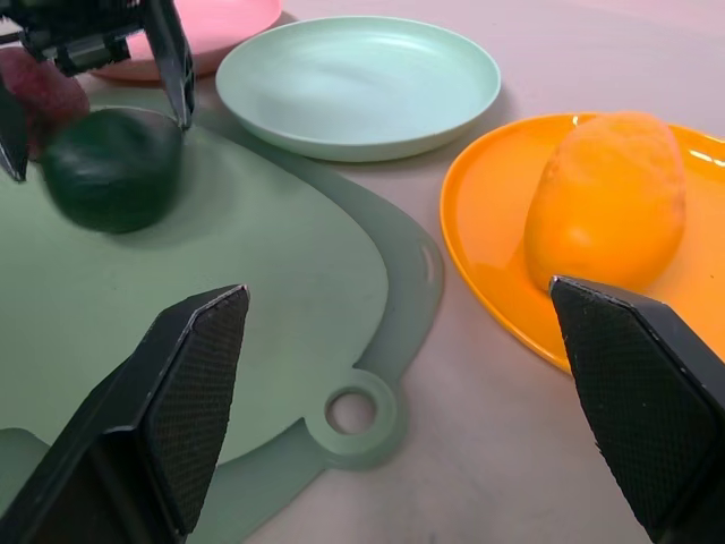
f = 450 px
In this image, the depth of point (x=488, y=236) is roughly 0.218 m.
Point (x=222, y=341) is at a depth of 0.084 m.
From the viewpoint, point (x=281, y=207) is farther than point (x=660, y=180) by approximately 0.063 m.
From where the picture was taken, point (x=546, y=524) is about 0.142 m away.
From where the picture was taken, point (x=623, y=350) is about 0.074 m away.
distance from point (x=664, y=138) to point (x=546, y=524) is roughly 0.164 m
Point (x=664, y=138) is at a depth of 0.191 m.
The actual distance between point (x=623, y=350) and point (x=222, y=341) is close to 0.071 m.
